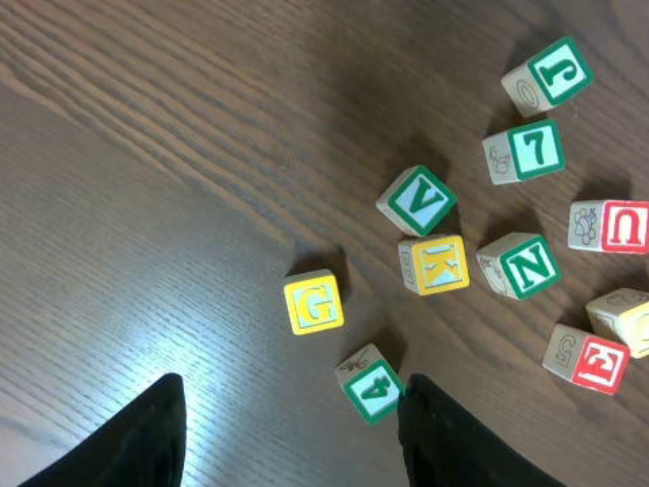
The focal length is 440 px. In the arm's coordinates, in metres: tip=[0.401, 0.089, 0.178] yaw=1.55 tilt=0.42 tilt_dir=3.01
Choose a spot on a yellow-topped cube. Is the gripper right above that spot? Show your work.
Yellow-topped cube: pixel (311, 295)
Spot straight below the gripper: (273, 287)
Error right in the picture ~ 0.022 m
Error up in the picture ~ -0.001 m
Picture right, in the arm's axes = (cos(yaw), sin(yaw)) = (cos(1.55), sin(1.55)) = (0.021, 1.000)
Picture up, in the arm's axes = (-sin(yaw), cos(yaw)) = (-1.000, 0.021)
Move = error right * picture right + error up * picture up = 0.022 * (0.021, 1.000) + (-0.001) * (-1.000, 0.021) = (0.001, 0.022) m
New position = tip + move = (0.401, 0.089) + (0.001, 0.022) = (0.402, 0.111) m
Distance to move = sqrt(0.001**2 + 0.022**2) = 0.022 m
Lined up (within 0.02 m)? 0.022 >= 0.02, so no
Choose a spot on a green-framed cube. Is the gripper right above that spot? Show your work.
Green-framed cube: pixel (417, 200)
Spot straight below the gripper: (273, 287)
Error right in the picture ~ 0.081 m
Error up in the picture ~ 0.054 m
Picture right, in the arm's axes = (cos(yaw), sin(yaw)) = (cos(1.55), sin(1.55)) = (0.021, 1.000)
Picture up, in the arm's axes = (-sin(yaw), cos(yaw)) = (-1.000, 0.021)
Move = error right * picture right + error up * picture up = 0.081 * (0.021, 1.000) + 0.054 * (-1.000, 0.021) = (-0.052, 0.082) m
New position = tip + move = (0.401, 0.089) + (-0.052, 0.082) = (0.349, 0.171) m
Distance to move = sqrt((-0.052)**2 + 0.082**2) = 0.097 m
Lined up (within 0.02 m)? 0.097 >= 0.02, so no
